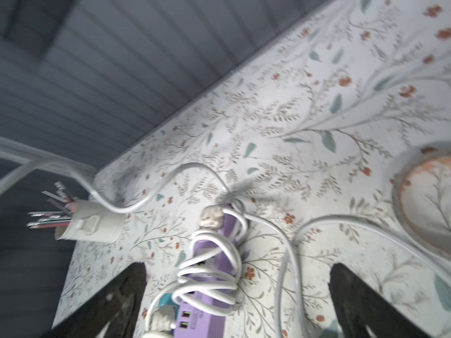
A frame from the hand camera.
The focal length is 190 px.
> The purple power strip sits on which side of the fingers, left or right? Use a full sentence.
The lateral correction needed for the purple power strip is to the left.
> In gripper-forward terms, how far away is the purple power strip from the tips, in cm? Roughly is fine. Use a full sentence.
Depth-wise, along the approach, the purple power strip lies in front of the fingers by 5 centimeters.
